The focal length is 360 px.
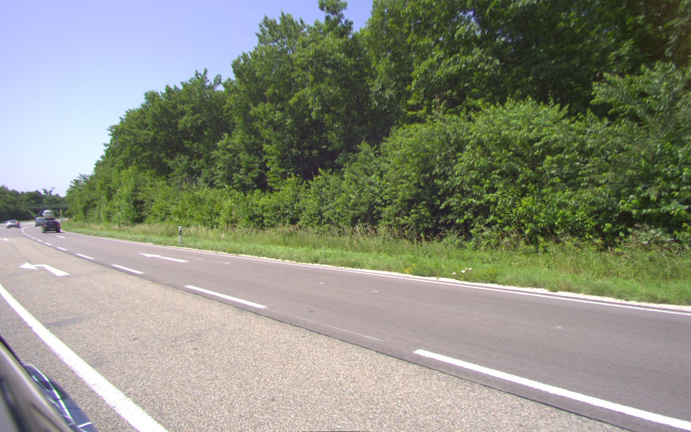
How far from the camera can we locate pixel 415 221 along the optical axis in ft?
45.1

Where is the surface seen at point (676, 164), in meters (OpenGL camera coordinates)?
(8.58, 1.24, -9.15)

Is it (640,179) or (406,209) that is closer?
(640,179)

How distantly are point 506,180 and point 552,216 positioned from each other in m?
2.38

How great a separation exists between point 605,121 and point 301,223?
1327 cm

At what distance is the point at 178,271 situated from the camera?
10.6 metres

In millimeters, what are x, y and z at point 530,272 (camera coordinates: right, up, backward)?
(4444, -1308, -8392)

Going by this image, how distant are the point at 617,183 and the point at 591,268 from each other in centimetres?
264

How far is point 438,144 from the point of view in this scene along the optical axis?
14274 millimetres

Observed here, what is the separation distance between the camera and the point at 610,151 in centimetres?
1074

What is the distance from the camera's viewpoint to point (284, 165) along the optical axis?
4405cm

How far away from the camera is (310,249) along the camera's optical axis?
537 inches

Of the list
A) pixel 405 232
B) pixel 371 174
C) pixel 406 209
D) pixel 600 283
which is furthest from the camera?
pixel 371 174

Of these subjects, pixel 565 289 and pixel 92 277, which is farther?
pixel 92 277

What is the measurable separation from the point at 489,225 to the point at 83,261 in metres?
15.3

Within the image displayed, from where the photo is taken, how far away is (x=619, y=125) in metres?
9.39

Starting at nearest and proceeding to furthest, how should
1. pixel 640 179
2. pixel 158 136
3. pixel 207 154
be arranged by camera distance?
pixel 640 179 < pixel 207 154 < pixel 158 136

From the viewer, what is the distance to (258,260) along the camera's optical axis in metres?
13.6

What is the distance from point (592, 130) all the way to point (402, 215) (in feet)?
22.5

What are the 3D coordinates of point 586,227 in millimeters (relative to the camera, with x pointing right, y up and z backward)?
(6889, -348, -10044)

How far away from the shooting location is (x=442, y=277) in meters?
8.98

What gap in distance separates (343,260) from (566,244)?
6557 mm

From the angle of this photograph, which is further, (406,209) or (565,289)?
(406,209)
